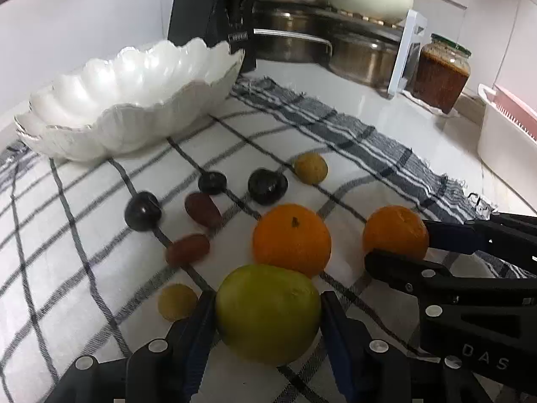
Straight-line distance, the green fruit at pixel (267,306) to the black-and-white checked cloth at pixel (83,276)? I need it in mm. 137 mm
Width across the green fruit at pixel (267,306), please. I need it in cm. 4.3 cm
